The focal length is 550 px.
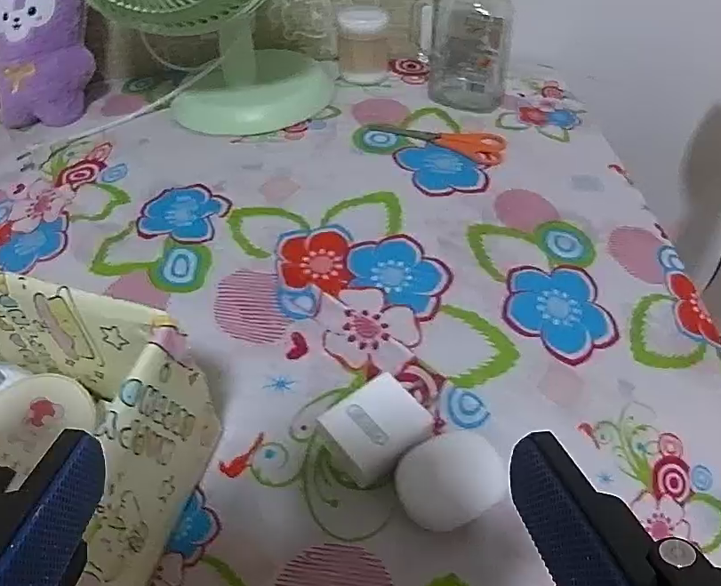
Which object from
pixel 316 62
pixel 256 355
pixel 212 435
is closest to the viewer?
pixel 212 435

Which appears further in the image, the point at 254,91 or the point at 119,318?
the point at 254,91

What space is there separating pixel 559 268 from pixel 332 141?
0.230 metres

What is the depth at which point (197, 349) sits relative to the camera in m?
0.319

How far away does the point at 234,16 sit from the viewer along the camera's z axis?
0.399m

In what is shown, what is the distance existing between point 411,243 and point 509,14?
10.17 inches

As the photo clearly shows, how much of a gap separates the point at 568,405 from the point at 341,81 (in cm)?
42.4

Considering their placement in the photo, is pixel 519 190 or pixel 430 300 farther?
pixel 519 190

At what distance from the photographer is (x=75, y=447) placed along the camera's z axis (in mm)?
95

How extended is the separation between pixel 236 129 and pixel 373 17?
0.621 ft

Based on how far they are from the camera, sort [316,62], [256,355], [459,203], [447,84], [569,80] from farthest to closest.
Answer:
[569,80] → [316,62] → [447,84] → [459,203] → [256,355]

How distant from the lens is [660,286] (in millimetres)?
358

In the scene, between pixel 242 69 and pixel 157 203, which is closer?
pixel 157 203

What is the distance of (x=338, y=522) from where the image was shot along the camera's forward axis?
0.250 meters

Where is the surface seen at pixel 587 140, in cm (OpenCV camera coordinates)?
(22.5, -14.8, 49.2)

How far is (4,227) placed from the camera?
404 millimetres

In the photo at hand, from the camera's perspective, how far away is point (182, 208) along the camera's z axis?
41.5 centimetres

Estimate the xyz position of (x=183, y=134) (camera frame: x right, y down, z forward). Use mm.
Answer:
(-170, -154, 497)

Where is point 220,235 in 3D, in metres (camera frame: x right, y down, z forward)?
(-0.102, -0.043, 0.392)

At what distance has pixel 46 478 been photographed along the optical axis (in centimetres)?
8.4

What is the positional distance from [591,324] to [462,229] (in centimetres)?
11.8

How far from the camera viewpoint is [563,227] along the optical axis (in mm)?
400

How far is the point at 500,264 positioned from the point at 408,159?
140mm
